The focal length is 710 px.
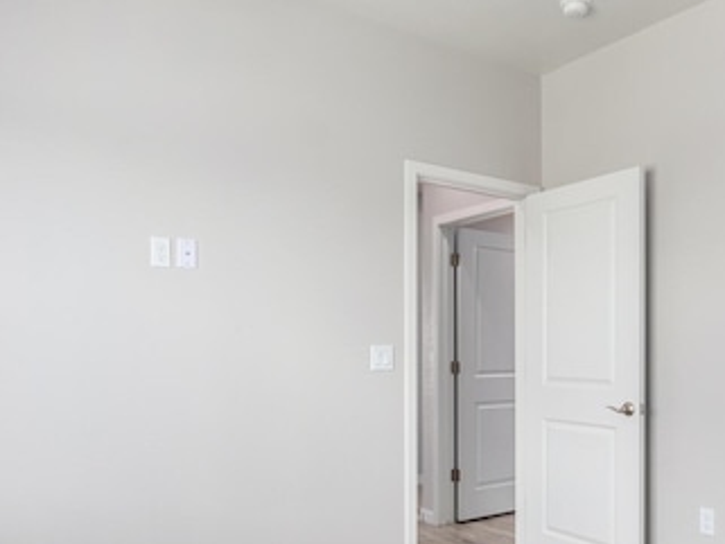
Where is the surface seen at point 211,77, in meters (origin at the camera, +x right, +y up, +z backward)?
(-0.57, 0.75, -2.96)

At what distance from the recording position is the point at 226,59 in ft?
9.86

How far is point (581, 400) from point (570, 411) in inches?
3.9

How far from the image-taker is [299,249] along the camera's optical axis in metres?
3.09

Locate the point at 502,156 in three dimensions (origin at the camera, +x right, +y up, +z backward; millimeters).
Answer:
(744, 595, -3725)

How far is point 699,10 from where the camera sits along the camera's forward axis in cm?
306

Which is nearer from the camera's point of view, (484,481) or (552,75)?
(552,75)

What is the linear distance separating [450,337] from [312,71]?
2082mm

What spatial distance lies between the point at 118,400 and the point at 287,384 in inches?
26.0

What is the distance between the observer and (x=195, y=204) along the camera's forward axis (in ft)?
9.42

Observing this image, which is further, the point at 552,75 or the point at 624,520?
the point at 552,75

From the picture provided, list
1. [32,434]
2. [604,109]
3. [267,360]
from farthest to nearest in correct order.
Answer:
[604,109] → [267,360] → [32,434]

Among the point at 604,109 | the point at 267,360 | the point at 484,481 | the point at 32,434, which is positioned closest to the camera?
the point at 32,434

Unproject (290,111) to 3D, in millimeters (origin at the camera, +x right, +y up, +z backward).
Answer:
(-287, 663, -3126)

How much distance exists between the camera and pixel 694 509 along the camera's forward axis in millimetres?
2877

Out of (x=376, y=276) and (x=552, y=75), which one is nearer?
(x=376, y=276)

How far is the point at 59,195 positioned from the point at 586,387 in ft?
7.71

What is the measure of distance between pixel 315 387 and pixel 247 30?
1488mm

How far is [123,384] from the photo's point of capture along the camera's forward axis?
8.76ft

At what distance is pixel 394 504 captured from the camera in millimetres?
3223

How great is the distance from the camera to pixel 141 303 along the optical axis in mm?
2728

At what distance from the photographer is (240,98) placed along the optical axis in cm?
302

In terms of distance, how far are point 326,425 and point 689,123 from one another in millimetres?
2080
